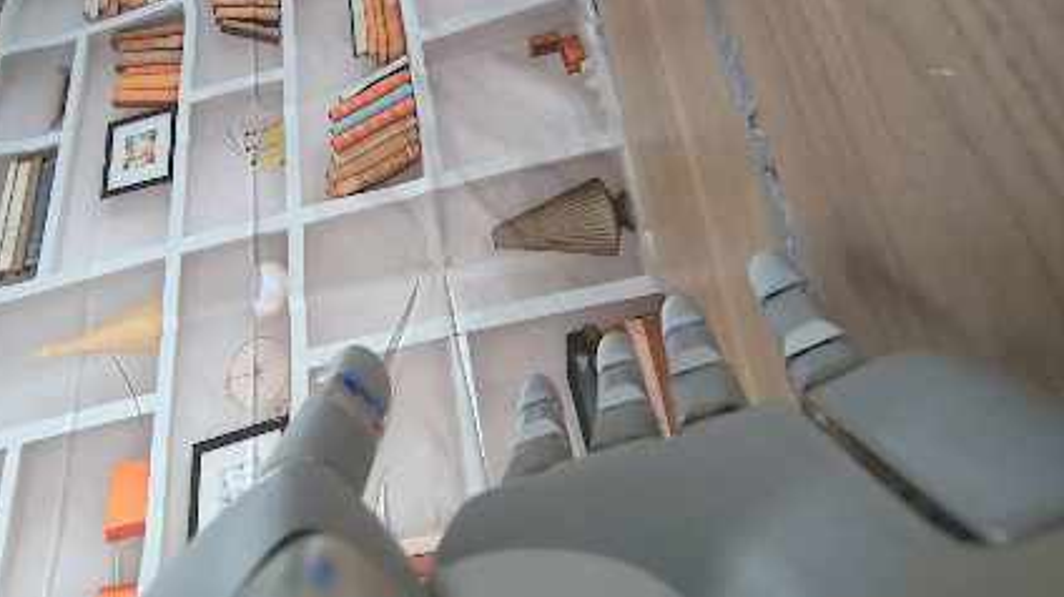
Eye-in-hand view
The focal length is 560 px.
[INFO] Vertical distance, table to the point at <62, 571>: 54.9 cm
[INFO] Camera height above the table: 10.5 cm
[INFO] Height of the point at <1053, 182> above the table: 0.0 cm
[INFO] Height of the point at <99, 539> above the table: 51.6 cm
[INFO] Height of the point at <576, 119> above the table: 4.4 cm
